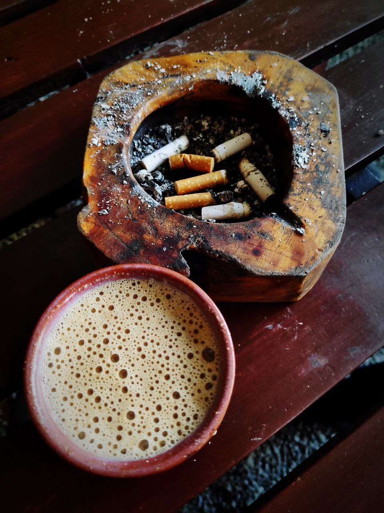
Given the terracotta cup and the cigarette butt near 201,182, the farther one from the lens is the cigarette butt.
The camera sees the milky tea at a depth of 23 cm.
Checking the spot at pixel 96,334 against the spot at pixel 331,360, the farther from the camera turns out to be the spot at pixel 331,360.
